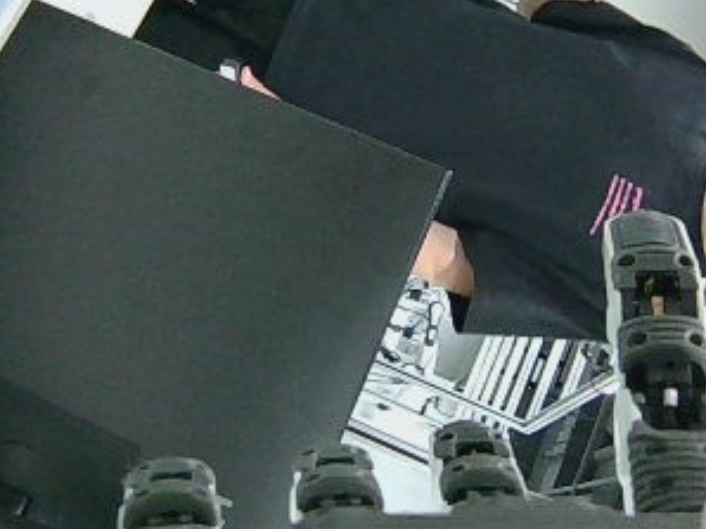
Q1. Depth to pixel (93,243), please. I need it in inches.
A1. About 25.1 in

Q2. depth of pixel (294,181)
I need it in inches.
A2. About 24.6 in

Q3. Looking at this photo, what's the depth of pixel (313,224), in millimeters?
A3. About 623 mm

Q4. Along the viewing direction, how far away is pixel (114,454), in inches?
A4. About 25.1 in

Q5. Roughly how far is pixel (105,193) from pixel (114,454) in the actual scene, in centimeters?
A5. About 14.9 cm

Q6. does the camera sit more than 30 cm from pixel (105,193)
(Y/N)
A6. Y

